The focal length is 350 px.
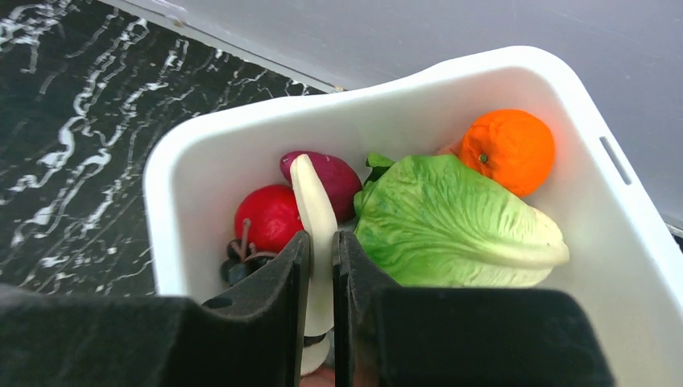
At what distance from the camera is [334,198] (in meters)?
0.289

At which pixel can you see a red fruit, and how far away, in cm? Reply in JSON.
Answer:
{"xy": [270, 219], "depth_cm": 28.1}

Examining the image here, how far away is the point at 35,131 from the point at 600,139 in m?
0.527

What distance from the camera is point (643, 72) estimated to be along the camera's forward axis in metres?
0.263

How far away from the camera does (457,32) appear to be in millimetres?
299

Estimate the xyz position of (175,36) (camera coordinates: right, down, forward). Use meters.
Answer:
(-0.201, -0.194, 0.419)

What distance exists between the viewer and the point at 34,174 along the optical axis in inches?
14.00

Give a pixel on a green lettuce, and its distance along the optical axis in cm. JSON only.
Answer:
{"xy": [451, 226], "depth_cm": 25.4}

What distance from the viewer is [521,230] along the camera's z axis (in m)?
0.259

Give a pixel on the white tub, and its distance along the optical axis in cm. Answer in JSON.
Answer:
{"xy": [200, 153], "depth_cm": 23.3}

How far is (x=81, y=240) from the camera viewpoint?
13.37 inches

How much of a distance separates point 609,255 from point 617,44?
0.503 feet

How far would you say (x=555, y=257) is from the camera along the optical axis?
0.267m

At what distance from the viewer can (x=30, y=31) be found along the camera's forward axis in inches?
15.97

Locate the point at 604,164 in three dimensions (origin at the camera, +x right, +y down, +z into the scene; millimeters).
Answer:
(180, -22, 236)

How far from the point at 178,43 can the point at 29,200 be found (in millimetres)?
232

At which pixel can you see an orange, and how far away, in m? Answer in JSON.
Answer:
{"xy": [509, 149], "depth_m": 0.255}

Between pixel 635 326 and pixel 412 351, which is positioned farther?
pixel 635 326

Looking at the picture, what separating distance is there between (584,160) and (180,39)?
43.8cm

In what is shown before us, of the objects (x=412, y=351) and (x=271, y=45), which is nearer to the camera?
(x=412, y=351)

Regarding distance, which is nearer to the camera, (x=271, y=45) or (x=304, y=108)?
(x=304, y=108)
